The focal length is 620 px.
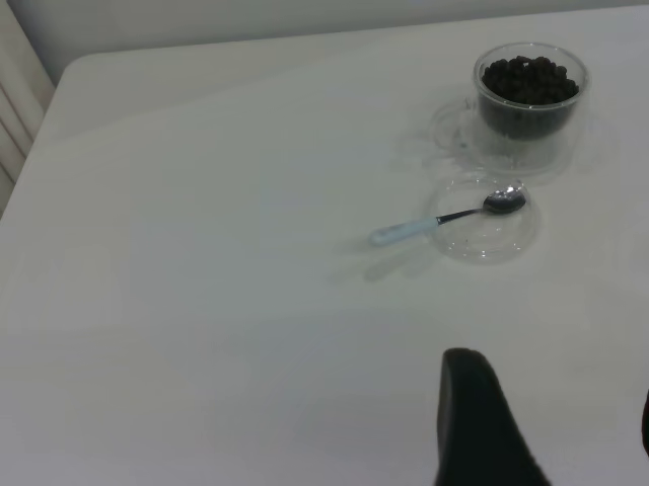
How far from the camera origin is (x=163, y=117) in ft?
1.987

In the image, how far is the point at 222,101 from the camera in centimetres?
61.5

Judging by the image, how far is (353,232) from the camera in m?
0.496

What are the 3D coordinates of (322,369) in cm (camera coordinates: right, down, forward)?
(-0.6, 8.1, 42.1)

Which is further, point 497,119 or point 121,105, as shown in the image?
point 121,105

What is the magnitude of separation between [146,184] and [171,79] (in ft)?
0.496

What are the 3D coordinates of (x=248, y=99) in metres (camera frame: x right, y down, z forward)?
(-0.081, -0.149, 0.613)

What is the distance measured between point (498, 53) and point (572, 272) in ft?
0.615

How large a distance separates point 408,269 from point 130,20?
16.57 inches

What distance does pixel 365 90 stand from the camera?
1.995ft

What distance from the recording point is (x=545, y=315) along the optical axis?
1.427 feet

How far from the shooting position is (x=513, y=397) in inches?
15.70

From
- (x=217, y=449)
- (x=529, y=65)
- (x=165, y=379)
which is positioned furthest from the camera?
(x=529, y=65)

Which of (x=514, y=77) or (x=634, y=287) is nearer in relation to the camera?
(x=634, y=287)

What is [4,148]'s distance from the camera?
56.4 cm

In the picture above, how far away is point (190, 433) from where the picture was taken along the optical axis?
0.400 metres

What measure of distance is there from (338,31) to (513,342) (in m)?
0.417

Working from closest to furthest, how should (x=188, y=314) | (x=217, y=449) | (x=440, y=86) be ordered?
(x=217, y=449)
(x=188, y=314)
(x=440, y=86)

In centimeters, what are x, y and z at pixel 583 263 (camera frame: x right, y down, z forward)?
(18.5, 1.0, 46.0)

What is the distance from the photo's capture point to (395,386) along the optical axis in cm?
40.9

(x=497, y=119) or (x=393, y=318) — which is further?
(x=497, y=119)

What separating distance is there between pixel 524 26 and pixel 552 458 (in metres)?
0.462

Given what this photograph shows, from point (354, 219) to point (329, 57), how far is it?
0.228 metres
